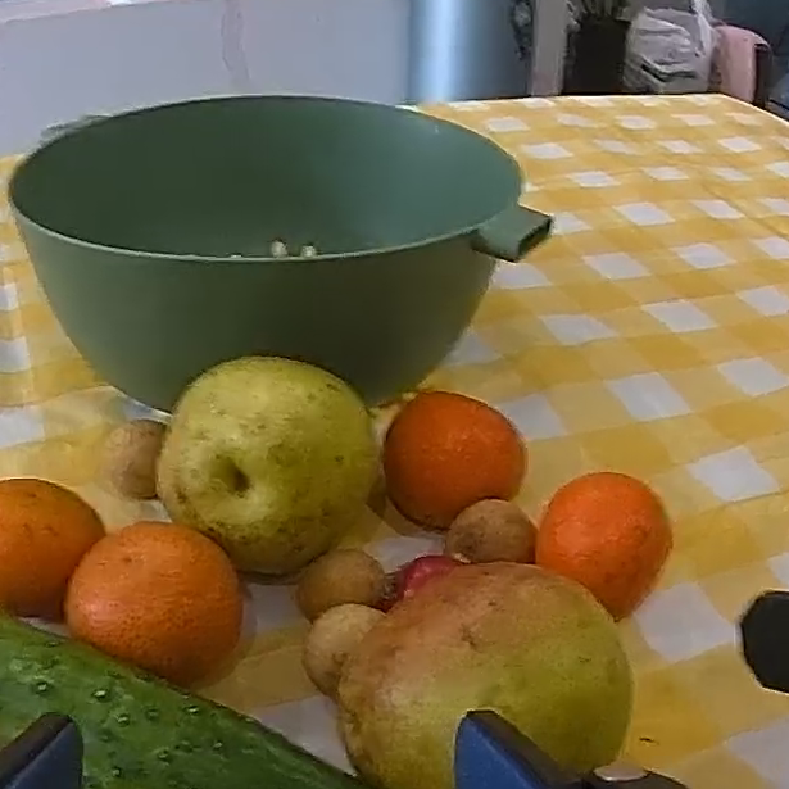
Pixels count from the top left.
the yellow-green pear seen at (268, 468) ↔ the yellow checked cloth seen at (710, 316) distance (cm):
28.2
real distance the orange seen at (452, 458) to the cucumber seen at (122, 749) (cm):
13.8
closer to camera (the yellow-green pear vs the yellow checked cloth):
yellow-green pear
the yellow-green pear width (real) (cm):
6.1
